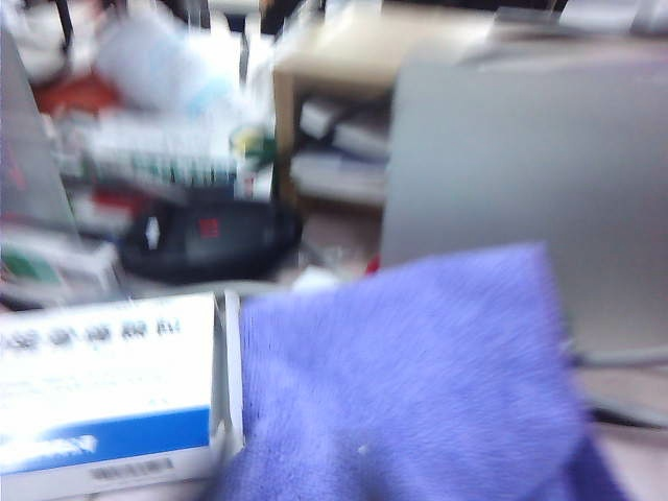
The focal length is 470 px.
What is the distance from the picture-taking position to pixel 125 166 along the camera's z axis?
0.332 metres

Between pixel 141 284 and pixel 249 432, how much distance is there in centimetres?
14.1

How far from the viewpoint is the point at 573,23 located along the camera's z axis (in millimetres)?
418

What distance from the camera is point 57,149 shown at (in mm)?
293

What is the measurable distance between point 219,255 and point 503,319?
0.171 meters

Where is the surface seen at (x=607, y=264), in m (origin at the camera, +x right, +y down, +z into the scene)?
(0.140, 0.008, 0.249)

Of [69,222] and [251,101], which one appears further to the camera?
[251,101]

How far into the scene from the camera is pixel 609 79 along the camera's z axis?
7.93 inches

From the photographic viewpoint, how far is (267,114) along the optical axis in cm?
38.9

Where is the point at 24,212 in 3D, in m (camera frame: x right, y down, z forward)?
(-0.207, -0.024, 0.314)

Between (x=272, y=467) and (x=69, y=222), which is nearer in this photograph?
(x=272, y=467)

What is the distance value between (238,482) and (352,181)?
19.3 cm

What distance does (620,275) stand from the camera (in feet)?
0.823

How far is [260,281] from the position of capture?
0.302 m

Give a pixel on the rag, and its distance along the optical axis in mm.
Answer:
(419, 386), 202 mm

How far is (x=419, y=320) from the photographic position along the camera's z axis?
217mm

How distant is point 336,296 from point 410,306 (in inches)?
1.63
